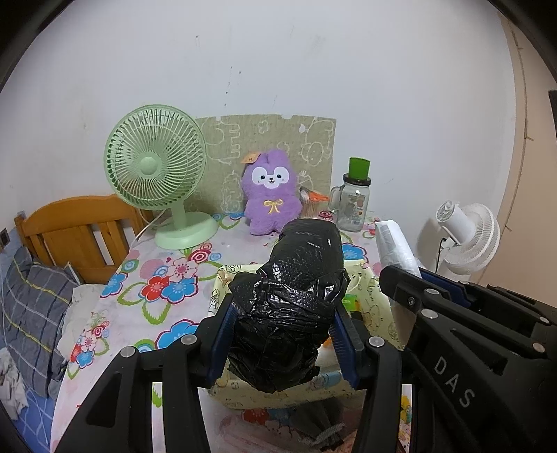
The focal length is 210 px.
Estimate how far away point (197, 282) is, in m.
0.37
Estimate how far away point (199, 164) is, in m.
0.37
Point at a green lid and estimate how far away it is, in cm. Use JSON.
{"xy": [358, 167], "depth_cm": 46.1}
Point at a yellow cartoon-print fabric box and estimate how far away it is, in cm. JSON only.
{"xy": [230, 390], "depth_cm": 13.5}
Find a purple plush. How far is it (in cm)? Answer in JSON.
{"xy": [269, 179], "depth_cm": 49.5}
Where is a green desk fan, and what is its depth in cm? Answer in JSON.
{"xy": [155, 151], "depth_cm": 30.5}
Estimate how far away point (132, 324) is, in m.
0.27
